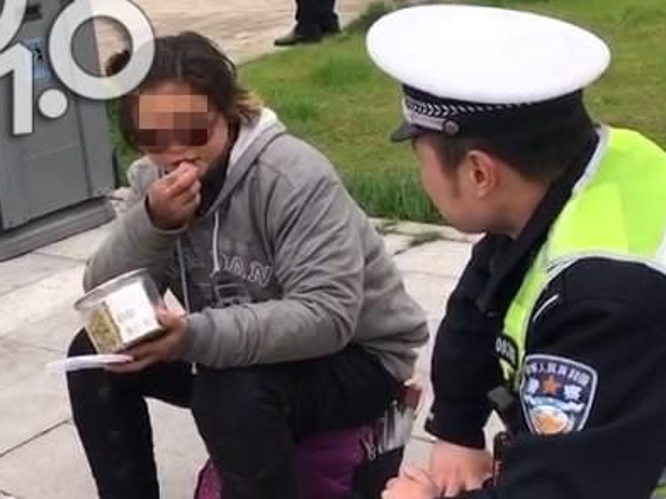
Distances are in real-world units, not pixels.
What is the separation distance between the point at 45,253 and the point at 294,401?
9.57ft

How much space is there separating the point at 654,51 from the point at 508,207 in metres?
6.18

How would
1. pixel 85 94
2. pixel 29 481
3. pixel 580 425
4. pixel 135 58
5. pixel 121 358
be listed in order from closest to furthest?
pixel 580 425
pixel 121 358
pixel 135 58
pixel 29 481
pixel 85 94

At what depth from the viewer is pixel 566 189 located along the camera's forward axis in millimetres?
1778

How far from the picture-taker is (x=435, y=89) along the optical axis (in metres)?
1.74

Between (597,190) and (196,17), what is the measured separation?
33.8 ft

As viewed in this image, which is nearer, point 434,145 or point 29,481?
point 434,145

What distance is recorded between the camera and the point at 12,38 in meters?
5.30

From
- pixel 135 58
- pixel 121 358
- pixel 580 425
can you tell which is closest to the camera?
pixel 580 425

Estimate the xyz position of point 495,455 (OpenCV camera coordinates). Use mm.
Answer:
(231, 294, 2103)

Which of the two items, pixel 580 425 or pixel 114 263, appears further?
pixel 114 263

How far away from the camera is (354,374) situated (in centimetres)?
282

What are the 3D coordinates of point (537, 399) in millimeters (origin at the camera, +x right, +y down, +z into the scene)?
(235, 172, 1690)

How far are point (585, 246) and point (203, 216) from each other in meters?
1.23

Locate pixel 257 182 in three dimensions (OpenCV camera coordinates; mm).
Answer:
(-139, -123, 2740)

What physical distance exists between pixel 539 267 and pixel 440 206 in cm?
20

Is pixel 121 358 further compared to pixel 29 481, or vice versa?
pixel 29 481

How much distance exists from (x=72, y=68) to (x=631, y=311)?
13.8 ft

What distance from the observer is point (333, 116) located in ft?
23.9

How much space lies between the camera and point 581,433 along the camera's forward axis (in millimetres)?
1626

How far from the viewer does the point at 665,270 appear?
1.65 m

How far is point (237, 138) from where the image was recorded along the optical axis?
2.78 meters

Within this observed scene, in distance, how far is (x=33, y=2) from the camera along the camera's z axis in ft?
17.5
